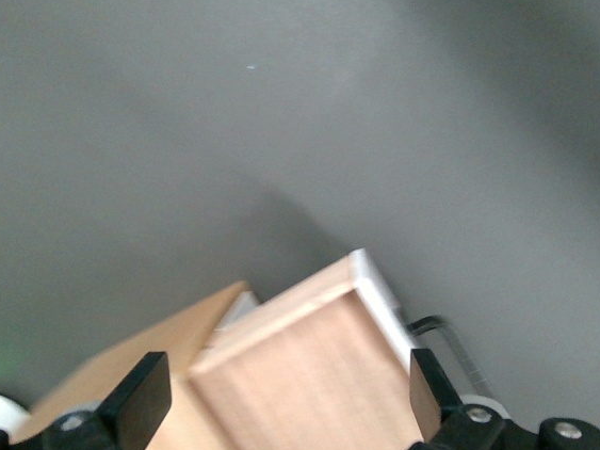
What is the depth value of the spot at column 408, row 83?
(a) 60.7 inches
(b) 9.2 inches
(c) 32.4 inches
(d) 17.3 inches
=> d
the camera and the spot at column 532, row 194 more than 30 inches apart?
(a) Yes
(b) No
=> b
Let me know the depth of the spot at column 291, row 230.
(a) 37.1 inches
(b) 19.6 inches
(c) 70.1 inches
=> b
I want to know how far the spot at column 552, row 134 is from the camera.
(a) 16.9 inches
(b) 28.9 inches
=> a
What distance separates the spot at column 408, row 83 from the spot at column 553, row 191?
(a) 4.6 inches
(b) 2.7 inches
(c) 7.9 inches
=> c
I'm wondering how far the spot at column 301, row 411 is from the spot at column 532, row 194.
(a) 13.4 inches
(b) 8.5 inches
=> a
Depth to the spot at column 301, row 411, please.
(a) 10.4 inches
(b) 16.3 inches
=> b
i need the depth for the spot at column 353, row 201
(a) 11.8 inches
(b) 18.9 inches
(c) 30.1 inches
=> b
